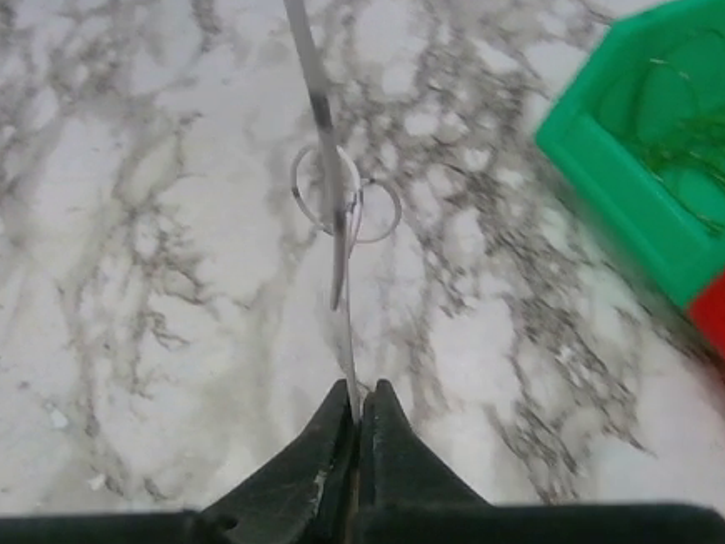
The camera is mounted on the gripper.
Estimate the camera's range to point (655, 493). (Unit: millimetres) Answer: 258 mm.
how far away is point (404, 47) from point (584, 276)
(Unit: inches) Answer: 8.3 in.
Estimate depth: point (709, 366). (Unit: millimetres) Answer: 285 mm.
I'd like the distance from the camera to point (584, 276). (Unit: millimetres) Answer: 322 mm.
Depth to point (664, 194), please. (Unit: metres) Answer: 0.285 m.
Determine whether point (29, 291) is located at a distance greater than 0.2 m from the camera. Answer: Yes.
